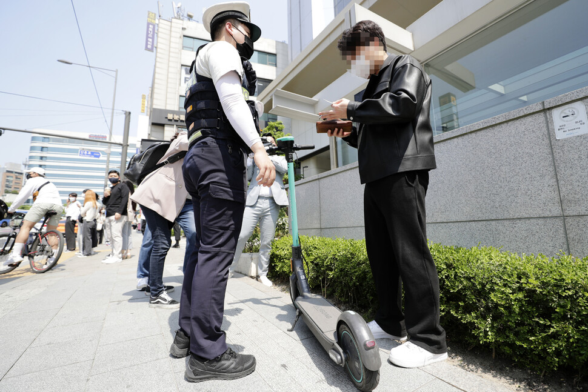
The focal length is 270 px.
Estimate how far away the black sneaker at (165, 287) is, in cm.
361.1
